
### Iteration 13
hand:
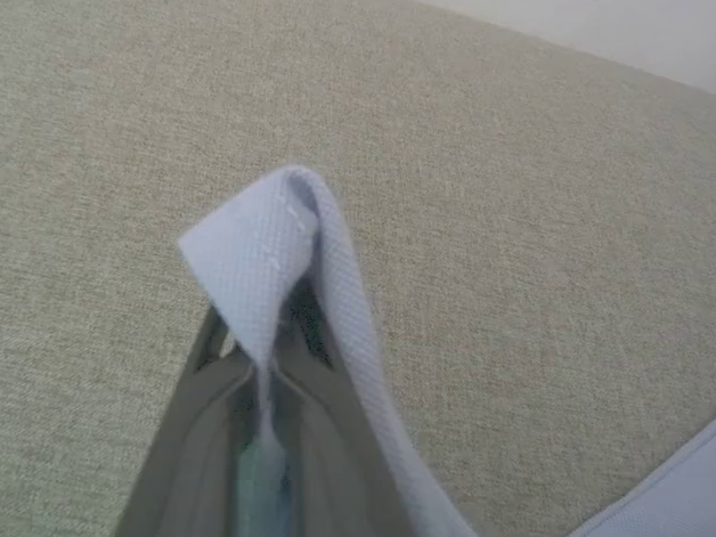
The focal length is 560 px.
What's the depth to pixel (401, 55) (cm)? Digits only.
31.1

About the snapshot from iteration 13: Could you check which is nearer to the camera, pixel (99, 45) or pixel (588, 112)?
pixel (99, 45)

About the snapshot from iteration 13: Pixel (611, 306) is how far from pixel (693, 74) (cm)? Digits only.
46.4


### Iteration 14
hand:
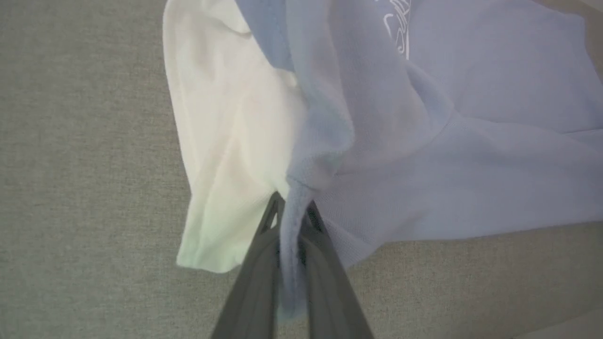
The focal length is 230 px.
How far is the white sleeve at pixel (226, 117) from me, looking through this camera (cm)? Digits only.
13.9

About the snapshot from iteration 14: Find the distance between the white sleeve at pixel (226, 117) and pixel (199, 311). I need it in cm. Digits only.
11.8

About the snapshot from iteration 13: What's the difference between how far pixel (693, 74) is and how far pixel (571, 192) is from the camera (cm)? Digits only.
30.5

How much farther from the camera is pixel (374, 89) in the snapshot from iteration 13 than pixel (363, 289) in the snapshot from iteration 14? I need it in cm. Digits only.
10.7

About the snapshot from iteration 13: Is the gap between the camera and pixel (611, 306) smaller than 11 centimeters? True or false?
False.

